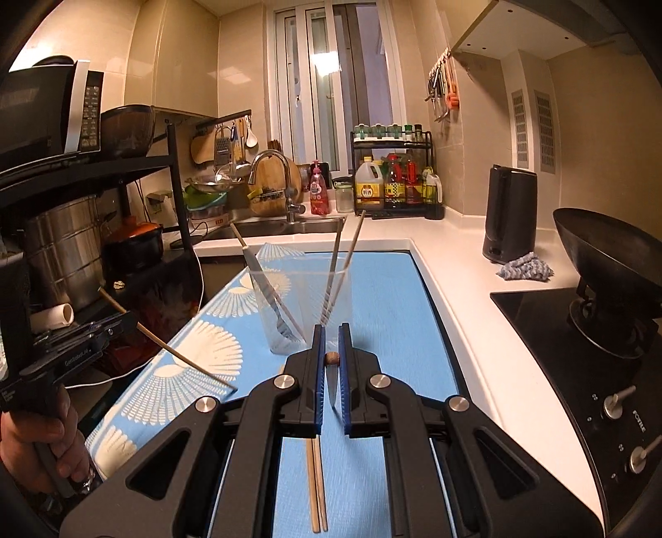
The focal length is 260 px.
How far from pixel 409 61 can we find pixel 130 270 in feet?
5.355

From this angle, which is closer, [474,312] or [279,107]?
[474,312]

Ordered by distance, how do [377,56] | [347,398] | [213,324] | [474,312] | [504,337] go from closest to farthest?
1. [347,398]
2. [504,337]
3. [474,312]
4. [213,324]
5. [377,56]

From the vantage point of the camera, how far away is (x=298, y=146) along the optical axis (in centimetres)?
136.2

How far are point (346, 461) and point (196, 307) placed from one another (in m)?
0.949

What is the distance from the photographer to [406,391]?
7.2 cm

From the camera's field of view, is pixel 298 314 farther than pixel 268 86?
No

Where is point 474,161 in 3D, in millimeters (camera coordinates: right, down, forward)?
(520, -395, 747)

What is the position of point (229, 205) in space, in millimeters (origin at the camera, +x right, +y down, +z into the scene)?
(-600, -388, 1383)

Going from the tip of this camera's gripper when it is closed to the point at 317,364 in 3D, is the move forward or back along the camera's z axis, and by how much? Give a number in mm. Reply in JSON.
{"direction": "back", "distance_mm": 38}

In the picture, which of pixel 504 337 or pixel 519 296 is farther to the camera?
pixel 519 296

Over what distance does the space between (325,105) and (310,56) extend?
36.2cm

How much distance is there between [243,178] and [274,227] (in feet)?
1.158

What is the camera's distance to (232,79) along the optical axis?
111.3 cm

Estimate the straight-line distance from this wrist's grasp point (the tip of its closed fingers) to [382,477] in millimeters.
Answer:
199

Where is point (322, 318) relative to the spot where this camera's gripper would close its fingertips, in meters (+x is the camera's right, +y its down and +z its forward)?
(-0.013, 0.033, 0.238)

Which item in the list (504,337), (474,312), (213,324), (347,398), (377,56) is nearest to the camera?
(347,398)

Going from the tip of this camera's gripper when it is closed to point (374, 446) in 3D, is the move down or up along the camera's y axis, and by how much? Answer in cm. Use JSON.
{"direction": "down", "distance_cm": 16.3}

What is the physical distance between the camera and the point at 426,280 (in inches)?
21.80

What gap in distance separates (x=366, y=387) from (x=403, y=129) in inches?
49.76

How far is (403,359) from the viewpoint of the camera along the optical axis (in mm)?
370

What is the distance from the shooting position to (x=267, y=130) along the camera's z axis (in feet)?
4.099

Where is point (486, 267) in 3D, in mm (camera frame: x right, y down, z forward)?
(378, -8, 533)

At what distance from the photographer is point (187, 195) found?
116.0cm

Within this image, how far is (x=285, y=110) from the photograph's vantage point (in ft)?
4.223

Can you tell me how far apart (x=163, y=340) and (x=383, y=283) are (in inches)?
31.83

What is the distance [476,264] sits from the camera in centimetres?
55.4
